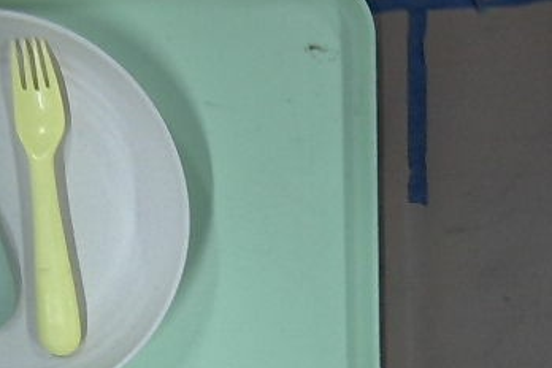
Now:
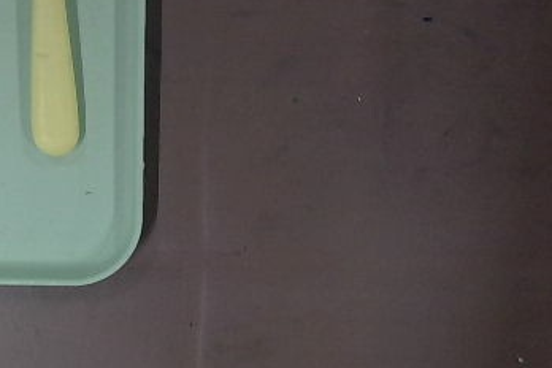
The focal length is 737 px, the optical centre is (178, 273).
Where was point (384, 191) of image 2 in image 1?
out of view
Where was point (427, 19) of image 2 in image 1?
out of view
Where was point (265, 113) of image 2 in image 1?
[480, 313]
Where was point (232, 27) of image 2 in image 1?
[447, 243]
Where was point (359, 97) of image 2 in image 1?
out of view
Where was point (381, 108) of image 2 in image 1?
out of view
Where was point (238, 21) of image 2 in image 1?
[452, 238]
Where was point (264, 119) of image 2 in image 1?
[479, 319]
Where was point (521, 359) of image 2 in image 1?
out of view
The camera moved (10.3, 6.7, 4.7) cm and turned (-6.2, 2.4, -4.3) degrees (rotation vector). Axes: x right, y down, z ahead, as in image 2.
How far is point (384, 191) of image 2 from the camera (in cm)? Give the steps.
Same point in image 1: out of view, so can't triangulate
Depth by eye ≈ 36.8 cm
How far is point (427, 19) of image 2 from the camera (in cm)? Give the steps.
Same point in image 1: out of view, so can't triangulate
Depth by eye ≈ 34.9 cm
